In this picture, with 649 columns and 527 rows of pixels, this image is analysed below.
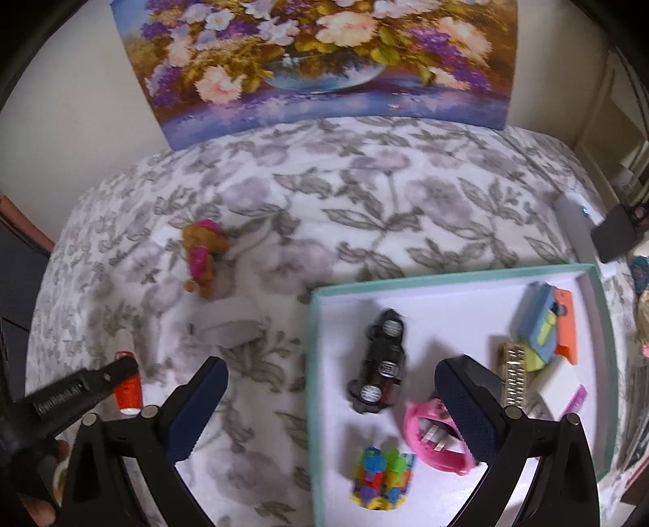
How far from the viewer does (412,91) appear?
25.8 centimetres

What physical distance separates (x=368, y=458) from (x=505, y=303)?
167 millimetres

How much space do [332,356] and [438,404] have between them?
0.286 ft

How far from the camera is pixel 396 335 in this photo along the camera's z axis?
0.155 meters

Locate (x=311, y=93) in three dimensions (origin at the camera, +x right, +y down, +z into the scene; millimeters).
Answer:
(-25, -278, 282)

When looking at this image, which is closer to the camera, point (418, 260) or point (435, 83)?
point (418, 260)

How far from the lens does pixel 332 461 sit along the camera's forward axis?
0.154 meters

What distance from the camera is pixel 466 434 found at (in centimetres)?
7.1

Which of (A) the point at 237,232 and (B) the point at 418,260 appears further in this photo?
(A) the point at 237,232

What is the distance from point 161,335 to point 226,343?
0.313ft

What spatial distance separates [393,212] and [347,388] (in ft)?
0.546

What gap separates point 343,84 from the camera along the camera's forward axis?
26.5 cm

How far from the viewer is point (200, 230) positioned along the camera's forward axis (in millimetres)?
216

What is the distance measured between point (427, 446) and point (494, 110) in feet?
1.424

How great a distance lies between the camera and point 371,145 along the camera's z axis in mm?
269

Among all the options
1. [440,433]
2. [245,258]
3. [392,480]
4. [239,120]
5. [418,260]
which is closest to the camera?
[392,480]

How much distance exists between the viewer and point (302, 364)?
19.0 centimetres

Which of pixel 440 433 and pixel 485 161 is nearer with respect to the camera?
pixel 440 433

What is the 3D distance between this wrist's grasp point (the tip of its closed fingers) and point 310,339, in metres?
0.043

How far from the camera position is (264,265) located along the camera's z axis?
0.228 meters

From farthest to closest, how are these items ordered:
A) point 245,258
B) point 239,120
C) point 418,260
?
point 239,120 → point 245,258 → point 418,260

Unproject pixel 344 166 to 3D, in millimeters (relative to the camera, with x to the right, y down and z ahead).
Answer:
(19, -137, 264)

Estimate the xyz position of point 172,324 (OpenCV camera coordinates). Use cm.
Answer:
(-16.3, 4.1, 22.0)

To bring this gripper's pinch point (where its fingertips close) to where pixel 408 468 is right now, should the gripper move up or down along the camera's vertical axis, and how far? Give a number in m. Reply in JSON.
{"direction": "down", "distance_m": 0.081}

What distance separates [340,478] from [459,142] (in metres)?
0.395

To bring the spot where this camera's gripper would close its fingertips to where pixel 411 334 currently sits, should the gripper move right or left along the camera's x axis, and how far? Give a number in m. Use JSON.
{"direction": "right", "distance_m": 0.063}

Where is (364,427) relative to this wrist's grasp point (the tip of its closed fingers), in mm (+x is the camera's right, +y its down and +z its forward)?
(25, 68, 33)
